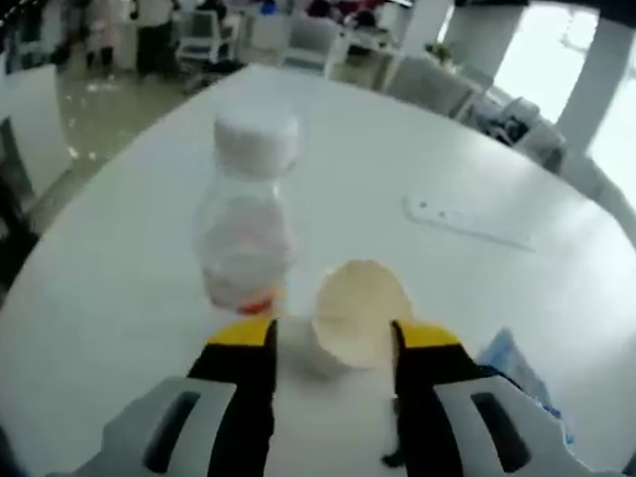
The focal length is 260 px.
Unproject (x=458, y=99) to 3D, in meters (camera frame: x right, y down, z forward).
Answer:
(0.705, -0.682, 1.040)

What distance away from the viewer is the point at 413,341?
87 mm

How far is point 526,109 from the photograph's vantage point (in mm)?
1821

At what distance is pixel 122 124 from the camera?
1615 millimetres

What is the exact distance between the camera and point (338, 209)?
1.103 feet

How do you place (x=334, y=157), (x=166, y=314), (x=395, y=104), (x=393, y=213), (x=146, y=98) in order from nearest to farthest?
(x=166, y=314) → (x=393, y=213) → (x=334, y=157) → (x=395, y=104) → (x=146, y=98)

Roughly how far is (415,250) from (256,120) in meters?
0.278

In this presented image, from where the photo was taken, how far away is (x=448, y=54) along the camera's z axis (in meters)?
2.393

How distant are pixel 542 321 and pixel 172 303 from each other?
476 mm

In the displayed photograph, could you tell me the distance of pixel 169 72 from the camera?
2277 millimetres

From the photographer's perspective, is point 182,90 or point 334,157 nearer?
point 334,157

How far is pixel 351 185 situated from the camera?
375mm

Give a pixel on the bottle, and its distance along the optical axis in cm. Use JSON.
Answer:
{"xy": [248, 214], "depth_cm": 11.3}

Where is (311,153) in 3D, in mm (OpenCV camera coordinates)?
(-11, -137, 410)

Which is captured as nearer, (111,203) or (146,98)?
(111,203)

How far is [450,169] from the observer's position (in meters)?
0.498

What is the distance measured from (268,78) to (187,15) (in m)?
2.159

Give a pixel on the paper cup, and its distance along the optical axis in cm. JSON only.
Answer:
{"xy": [353, 315], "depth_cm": 15.2}

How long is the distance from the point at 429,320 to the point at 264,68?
0.835m
